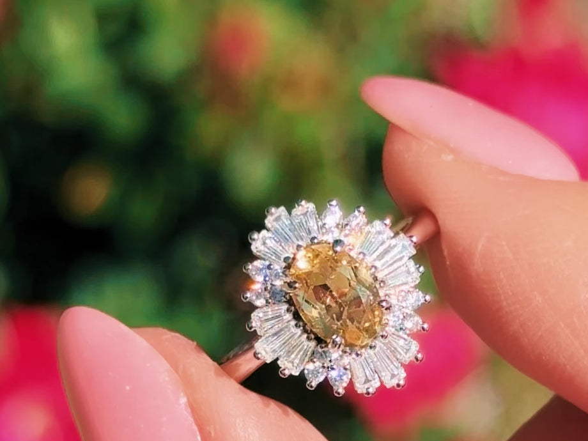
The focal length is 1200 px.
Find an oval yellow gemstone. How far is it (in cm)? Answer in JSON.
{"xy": [336, 295], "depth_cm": 9.4}
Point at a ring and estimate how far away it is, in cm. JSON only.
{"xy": [332, 300], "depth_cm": 9.4}
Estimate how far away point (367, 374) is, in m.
0.10
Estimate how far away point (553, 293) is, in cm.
10.3
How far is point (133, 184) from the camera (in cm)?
13.3
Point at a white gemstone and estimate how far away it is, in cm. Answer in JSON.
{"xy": [386, 365], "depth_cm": 9.5}
